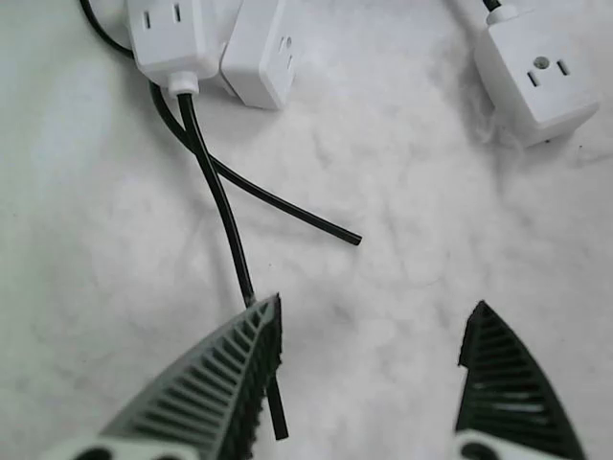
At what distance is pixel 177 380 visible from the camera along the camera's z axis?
0.092m

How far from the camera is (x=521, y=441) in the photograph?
0.256ft

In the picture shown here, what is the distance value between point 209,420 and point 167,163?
121 mm

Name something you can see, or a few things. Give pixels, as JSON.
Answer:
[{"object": "black cord", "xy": [220, 202]}]

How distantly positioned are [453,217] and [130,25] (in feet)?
0.459

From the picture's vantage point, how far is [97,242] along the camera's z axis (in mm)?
178

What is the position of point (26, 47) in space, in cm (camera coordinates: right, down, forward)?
(-12.3, -8.0, 19.6)

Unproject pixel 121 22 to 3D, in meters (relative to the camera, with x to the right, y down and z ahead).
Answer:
(-0.080, -0.091, 0.196)

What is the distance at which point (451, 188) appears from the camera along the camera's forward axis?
172mm

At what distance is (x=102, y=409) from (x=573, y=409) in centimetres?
17.2

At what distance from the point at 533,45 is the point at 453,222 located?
6.8 cm

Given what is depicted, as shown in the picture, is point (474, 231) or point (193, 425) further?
point (474, 231)

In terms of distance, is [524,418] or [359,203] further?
[359,203]

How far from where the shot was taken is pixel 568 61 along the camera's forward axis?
149 millimetres

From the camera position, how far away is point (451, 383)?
0.515 feet

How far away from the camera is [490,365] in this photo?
0.096 m

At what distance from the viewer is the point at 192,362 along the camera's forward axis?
3.80 inches
